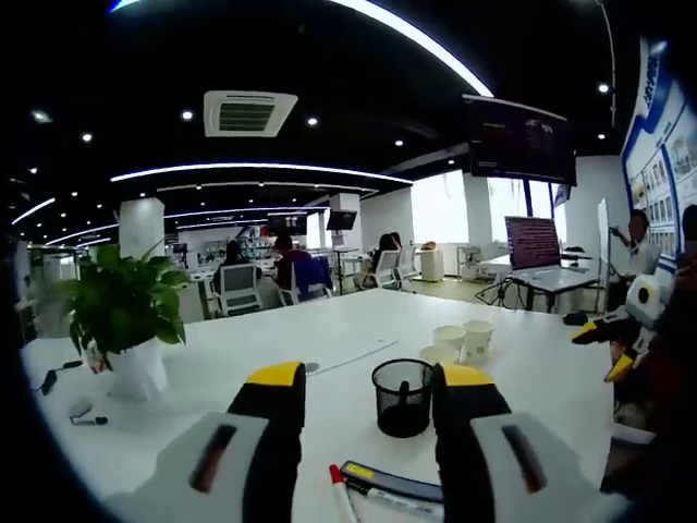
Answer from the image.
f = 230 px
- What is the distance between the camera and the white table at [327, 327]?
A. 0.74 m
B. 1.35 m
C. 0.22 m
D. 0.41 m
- A
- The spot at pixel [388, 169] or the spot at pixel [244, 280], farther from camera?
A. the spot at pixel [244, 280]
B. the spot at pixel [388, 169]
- B
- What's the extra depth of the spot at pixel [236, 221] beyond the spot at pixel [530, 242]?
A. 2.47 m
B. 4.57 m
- B
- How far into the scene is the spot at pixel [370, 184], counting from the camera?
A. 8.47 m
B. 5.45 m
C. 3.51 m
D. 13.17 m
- B
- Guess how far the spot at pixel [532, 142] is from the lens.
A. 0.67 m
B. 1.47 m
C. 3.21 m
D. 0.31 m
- A
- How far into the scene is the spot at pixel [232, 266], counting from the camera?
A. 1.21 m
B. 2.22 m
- B
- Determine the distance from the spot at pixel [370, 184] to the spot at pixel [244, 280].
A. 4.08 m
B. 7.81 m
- A
